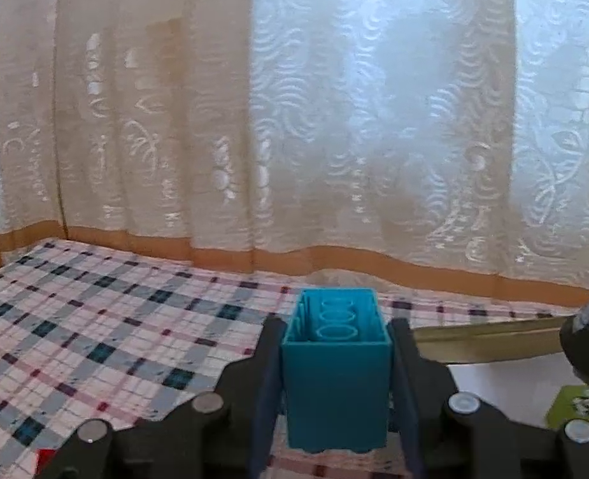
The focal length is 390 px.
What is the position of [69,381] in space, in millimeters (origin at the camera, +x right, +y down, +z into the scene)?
(-191, 117, 271)

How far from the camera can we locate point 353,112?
15.43 inches

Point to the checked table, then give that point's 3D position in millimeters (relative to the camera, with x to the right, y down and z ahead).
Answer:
(29, 357), at (-248, 108, 288)

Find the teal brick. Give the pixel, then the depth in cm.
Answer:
[336,379], 10.4 cm

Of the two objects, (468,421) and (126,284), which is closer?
(468,421)

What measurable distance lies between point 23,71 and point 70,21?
0.337ft

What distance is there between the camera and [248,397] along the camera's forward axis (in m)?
0.08

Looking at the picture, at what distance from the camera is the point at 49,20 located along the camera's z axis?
0.39m

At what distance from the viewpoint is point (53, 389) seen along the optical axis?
259 mm

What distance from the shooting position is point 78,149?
45.6 centimetres

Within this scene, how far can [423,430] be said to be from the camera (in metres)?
0.07

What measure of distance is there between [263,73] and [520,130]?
26.1 cm

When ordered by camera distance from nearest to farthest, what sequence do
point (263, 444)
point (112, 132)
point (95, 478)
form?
point (95, 478) < point (263, 444) < point (112, 132)

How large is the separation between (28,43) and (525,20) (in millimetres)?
603

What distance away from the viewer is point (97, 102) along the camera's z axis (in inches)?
16.75

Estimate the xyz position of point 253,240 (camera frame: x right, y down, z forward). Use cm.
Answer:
(-4.6, 0.1, 44.3)

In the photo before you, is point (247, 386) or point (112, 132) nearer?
point (247, 386)

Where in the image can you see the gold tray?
(494, 346)

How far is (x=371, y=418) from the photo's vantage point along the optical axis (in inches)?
4.20

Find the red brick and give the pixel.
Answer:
(45, 459)

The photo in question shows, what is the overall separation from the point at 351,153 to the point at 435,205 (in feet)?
0.34
